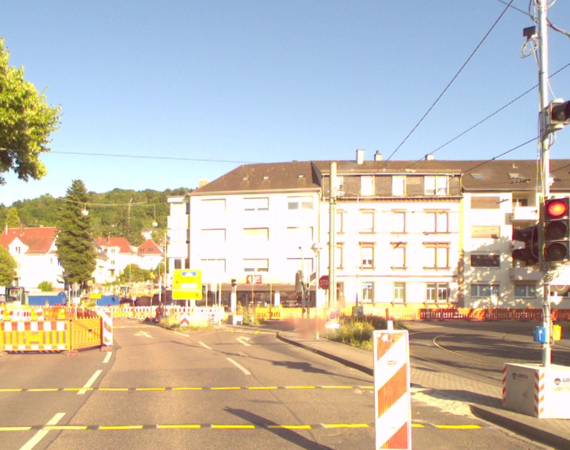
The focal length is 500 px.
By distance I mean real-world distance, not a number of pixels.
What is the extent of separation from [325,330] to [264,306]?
1076 inches

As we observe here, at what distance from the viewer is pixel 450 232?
2013 inches

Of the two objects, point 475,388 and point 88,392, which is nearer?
point 88,392

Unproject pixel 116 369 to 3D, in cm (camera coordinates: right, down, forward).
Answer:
(-388, 324, 1068)

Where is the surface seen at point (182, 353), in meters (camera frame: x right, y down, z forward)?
(-3.15, 3.84, 14.63)

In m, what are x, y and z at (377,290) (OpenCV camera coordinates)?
(8.32, 6.32, 49.36)

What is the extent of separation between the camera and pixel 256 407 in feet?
22.5

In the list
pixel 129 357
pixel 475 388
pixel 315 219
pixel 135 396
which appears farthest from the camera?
pixel 315 219

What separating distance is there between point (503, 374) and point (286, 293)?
45978mm

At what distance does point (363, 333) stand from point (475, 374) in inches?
241

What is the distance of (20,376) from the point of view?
9427 millimetres

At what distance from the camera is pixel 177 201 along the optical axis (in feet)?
166

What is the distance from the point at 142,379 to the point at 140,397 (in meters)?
1.96

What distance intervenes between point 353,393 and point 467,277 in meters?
45.0

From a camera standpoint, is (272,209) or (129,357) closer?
(129,357)

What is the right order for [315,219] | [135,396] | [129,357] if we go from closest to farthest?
[135,396], [129,357], [315,219]

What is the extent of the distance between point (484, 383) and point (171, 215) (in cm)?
4406

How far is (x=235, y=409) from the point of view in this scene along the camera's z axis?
6.74 metres

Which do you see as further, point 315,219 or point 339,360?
point 315,219

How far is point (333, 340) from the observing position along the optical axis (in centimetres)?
1857

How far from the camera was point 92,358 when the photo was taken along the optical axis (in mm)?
12797

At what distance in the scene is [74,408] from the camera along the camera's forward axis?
6520 mm

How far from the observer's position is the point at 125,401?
23.2 feet
